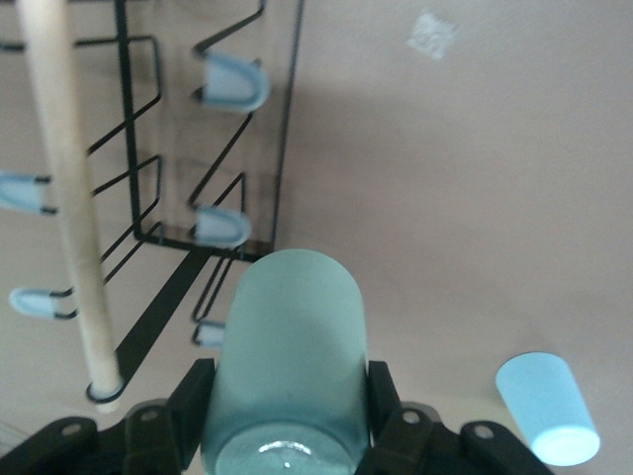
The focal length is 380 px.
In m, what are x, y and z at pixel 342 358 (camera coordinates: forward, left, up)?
(0.144, -0.009, -0.045)

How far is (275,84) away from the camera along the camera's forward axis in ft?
0.960

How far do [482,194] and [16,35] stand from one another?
38.8cm

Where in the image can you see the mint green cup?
(285,362)

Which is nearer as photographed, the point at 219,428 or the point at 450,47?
the point at 219,428

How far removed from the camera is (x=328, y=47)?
0.909ft

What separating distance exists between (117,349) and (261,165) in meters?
0.176

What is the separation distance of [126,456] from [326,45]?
0.894 feet

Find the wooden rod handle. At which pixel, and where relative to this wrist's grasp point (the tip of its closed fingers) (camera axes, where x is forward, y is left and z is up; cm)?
(69, 197), offset (-0.8, 9.2, 7.7)

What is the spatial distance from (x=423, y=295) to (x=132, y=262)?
29.4 centimetres

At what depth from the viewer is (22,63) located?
0.985 ft

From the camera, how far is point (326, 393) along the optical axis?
0.128 m

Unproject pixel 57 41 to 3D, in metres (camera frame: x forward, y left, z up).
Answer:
(0.132, 0.091, 0.069)

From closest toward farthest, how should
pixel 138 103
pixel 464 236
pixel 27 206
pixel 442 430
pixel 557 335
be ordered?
pixel 442 430 → pixel 27 206 → pixel 138 103 → pixel 464 236 → pixel 557 335

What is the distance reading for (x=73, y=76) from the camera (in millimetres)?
140

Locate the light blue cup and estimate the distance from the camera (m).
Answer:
[546, 409], 0.348 m

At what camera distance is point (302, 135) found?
0.309 meters

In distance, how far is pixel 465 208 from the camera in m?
0.328

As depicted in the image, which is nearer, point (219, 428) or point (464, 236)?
point (219, 428)

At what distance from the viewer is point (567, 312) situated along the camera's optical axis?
371mm
